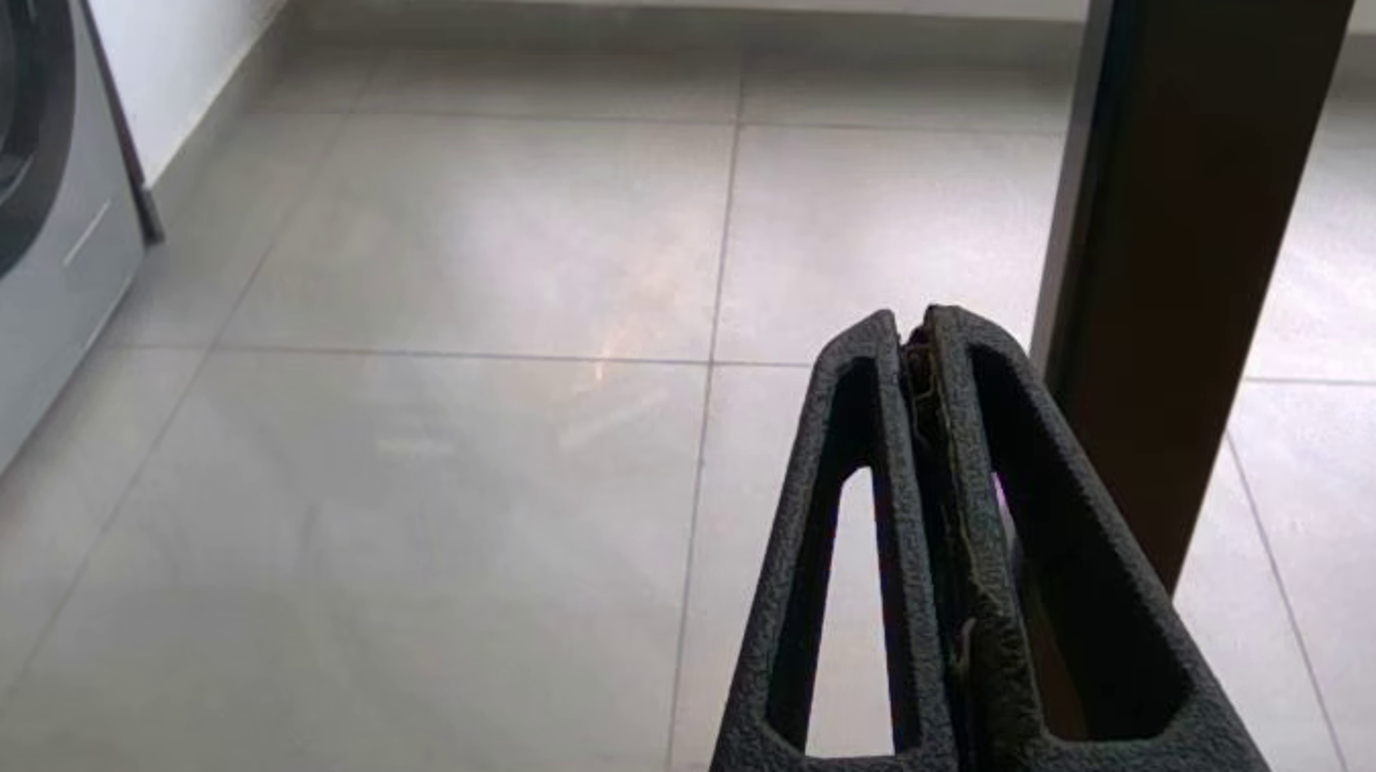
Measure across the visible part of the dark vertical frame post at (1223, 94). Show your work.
Actual size ≈ 10.3 cm
Opposite edges: (1082, 53), (1315, 122)
Apparent size = √((1315 - 1082)² + (122 - 53)²) = 243 px
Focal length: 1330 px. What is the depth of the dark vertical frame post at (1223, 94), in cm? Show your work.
Distance from the camera = focal length × actual size / apparent size = 1330 × 10.3 / 243 = 56.4 cm
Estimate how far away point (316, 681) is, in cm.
122.9
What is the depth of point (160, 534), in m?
1.357
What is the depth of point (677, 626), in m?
1.305
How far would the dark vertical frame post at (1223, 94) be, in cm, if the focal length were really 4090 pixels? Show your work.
Distance from the camera = focal length × actual size / apparent size = 4090 × 10.3 / 243 = 173.4 cm
